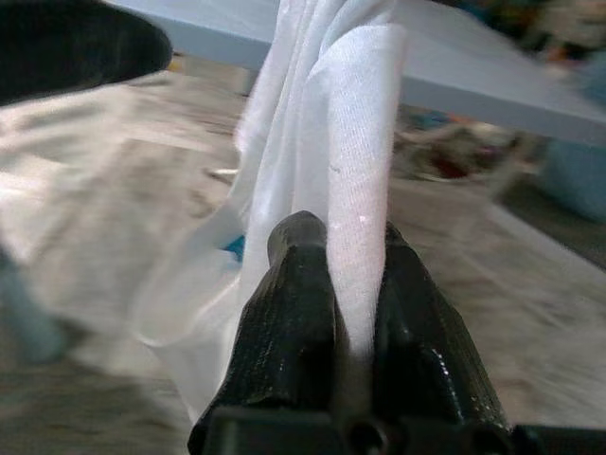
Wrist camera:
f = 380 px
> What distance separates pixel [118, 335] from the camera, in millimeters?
930
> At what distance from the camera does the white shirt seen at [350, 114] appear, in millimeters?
71
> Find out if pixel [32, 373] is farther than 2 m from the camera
no
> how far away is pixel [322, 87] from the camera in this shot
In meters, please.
0.083
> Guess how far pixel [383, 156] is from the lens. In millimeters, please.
69
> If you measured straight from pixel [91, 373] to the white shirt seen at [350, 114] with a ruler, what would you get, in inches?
39.1
